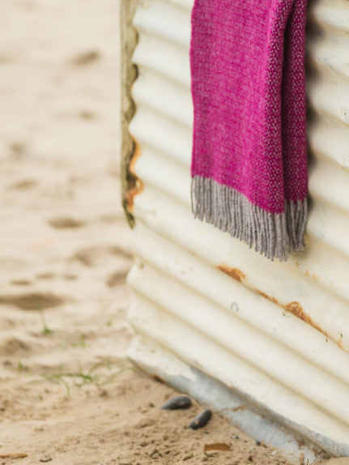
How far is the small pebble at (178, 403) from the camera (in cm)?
539.3
